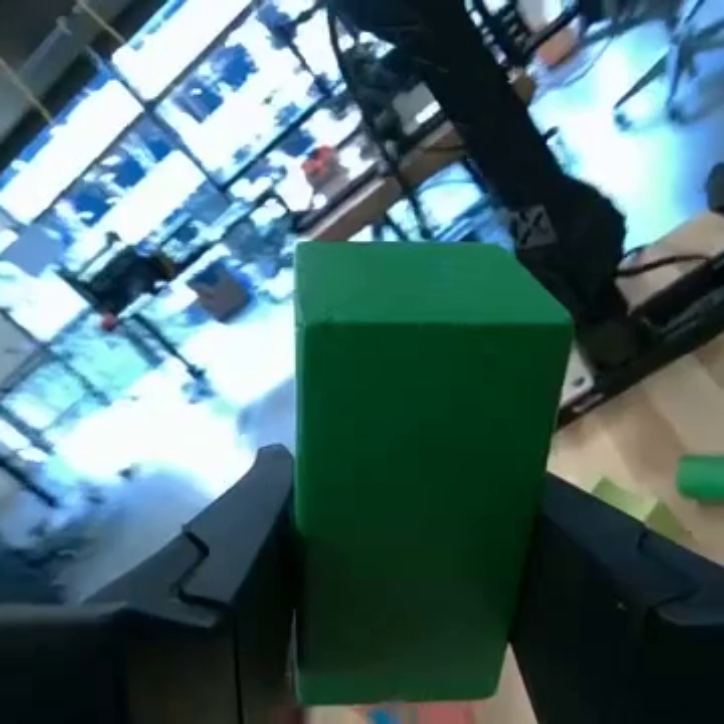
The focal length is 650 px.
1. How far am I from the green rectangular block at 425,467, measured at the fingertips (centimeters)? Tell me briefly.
3.5 cm from the fingertips.
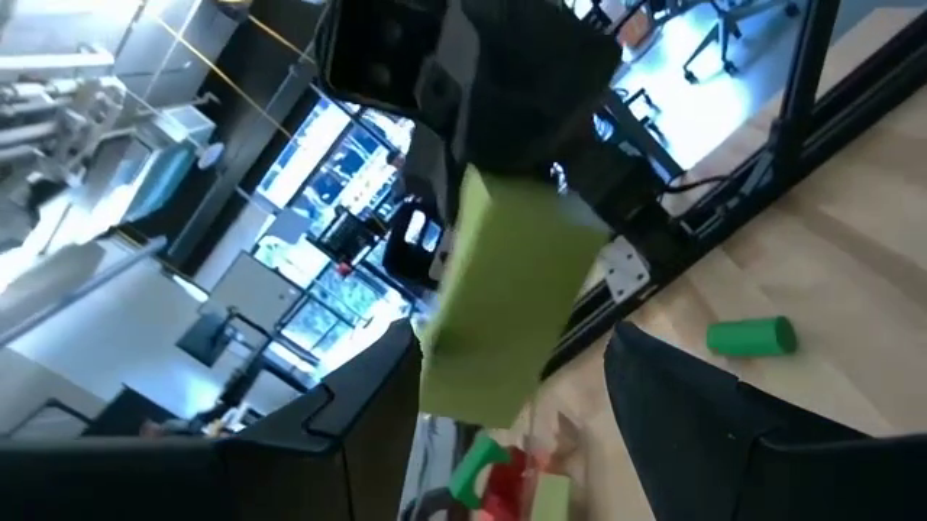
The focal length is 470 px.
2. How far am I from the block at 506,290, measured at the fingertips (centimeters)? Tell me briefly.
1.4 cm from the fingertips.
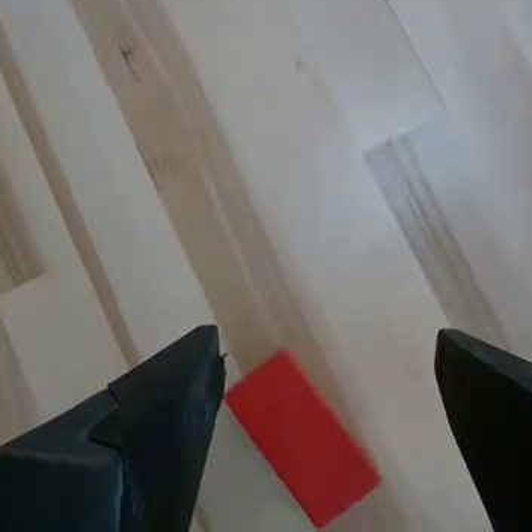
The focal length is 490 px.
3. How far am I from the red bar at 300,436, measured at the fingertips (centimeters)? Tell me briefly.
8.2 cm from the fingertips.
